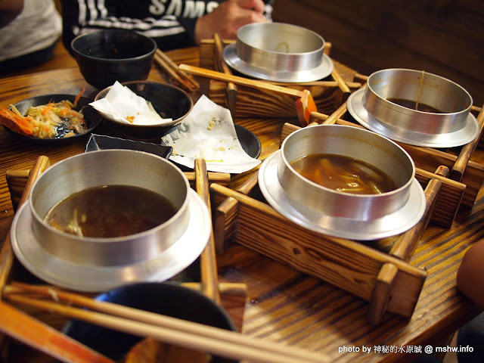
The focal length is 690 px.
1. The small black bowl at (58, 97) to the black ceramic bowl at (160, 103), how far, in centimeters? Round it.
14 centimeters
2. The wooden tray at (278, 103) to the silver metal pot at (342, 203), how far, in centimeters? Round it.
30 centimeters
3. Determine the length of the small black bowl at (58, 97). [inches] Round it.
5 inches
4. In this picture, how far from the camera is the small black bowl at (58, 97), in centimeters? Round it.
91 centimeters
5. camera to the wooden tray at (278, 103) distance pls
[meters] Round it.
0.95 meters
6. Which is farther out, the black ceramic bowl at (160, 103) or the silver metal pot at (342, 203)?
the black ceramic bowl
